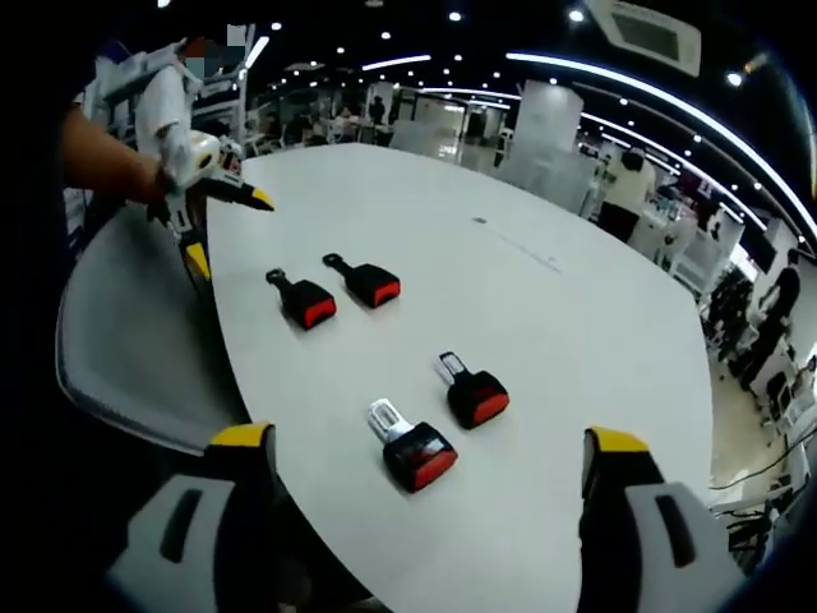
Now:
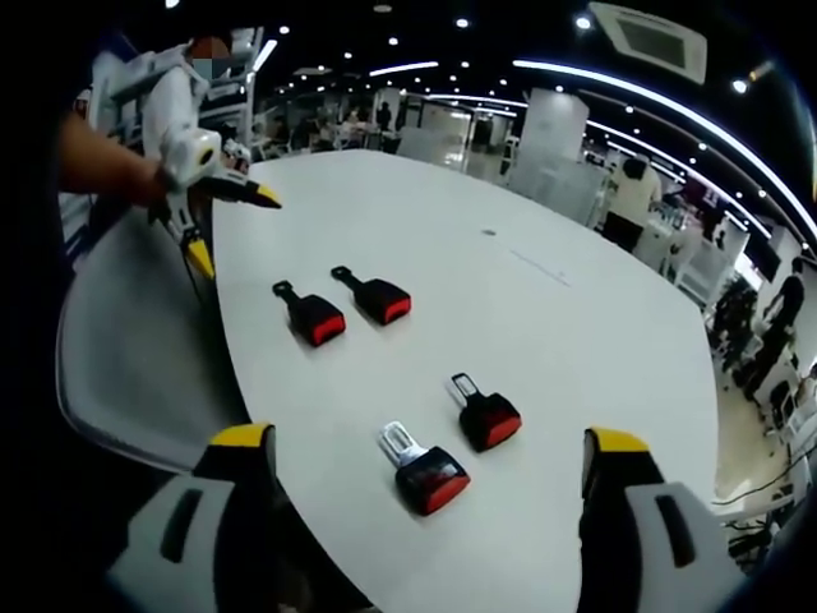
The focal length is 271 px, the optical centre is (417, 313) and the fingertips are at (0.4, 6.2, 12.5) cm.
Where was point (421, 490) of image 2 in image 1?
[409, 465]
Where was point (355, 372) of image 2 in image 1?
[345, 353]
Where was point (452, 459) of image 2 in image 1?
[438, 434]
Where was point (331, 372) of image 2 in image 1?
[321, 353]
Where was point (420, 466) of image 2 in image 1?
[407, 442]
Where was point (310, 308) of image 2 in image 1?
[302, 292]
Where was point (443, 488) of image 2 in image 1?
[430, 463]
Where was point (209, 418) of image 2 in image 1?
[206, 407]
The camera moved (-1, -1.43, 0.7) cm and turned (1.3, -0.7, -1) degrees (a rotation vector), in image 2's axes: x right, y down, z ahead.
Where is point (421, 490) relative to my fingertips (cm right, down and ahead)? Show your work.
In image 1: (409, 465)
Lens distortion: too large to triangulate
Depth by eye ~ 17.6 cm
Right of the camera ~ 0.3 cm
Down from the camera ~ 13.6 cm
From the fingertips = (right, down, depth) - fingertips = (0.3, 13.6, 17.6) - (0.4, 6.2, 12.5) = (-0.1, 7.4, 5.1) cm
Would the fingertips close on that exact spot? no
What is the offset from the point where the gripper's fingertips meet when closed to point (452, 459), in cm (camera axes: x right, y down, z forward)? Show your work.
In image 1: (438, 434)
Lens distortion: too large to triangulate
Depth by eye ~ 19.9 cm
Right of the camera ~ 2.9 cm
Down from the camera ~ 12.0 cm
From the fingertips = (right, down, depth) - fingertips = (2.9, 12.0, 19.9) - (0.4, 6.2, 12.5) = (2.5, 5.8, 7.4) cm
Would the fingertips close on that exact spot? no
